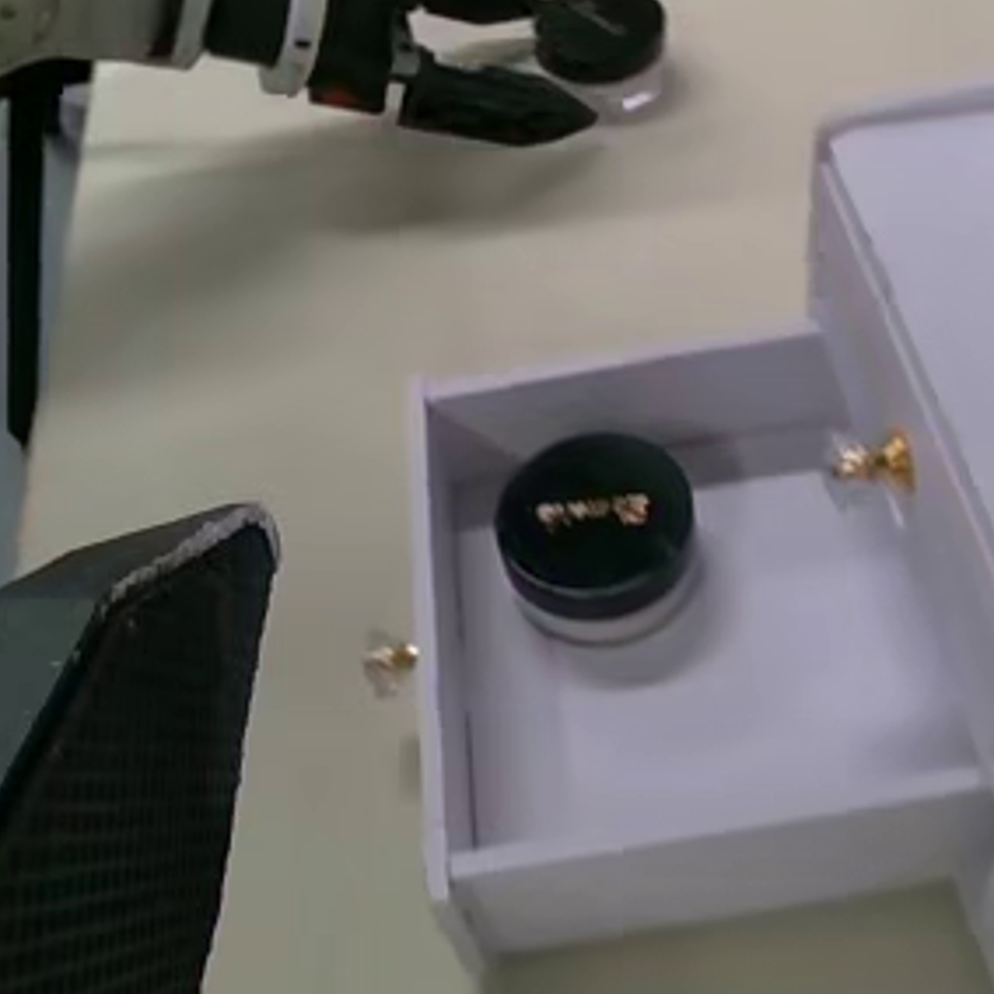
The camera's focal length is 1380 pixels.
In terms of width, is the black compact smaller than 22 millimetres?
No.
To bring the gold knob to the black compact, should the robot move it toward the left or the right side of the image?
Left.
